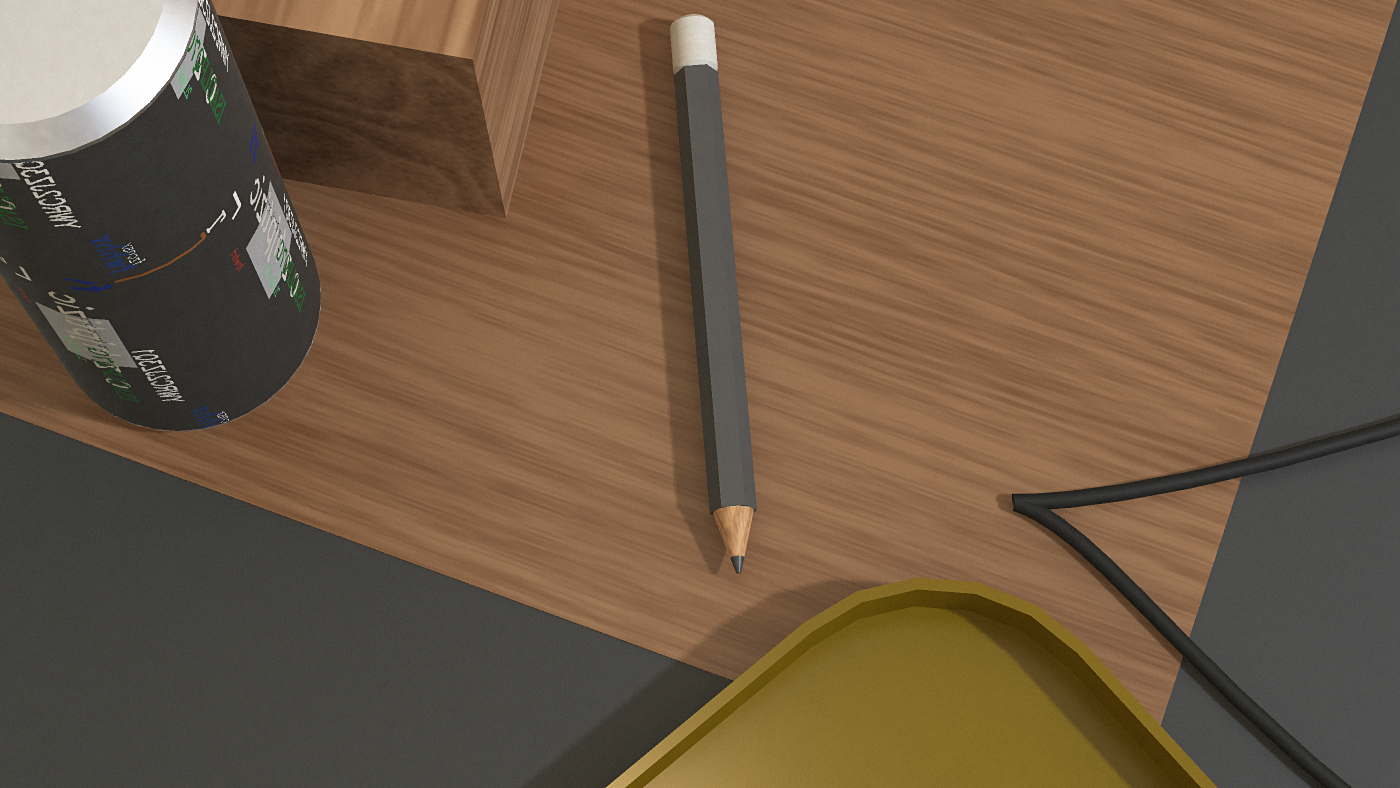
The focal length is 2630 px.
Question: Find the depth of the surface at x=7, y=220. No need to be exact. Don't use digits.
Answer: Forty-two centimetres

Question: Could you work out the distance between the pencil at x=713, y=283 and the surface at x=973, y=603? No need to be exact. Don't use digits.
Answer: Eight centimetres

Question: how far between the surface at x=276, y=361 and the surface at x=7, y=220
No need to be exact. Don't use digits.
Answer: Nine centimetres

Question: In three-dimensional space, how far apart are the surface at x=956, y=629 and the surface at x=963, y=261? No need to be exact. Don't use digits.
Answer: Eight centimetres

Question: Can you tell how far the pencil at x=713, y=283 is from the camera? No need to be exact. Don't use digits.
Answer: Fifty-two centimetres

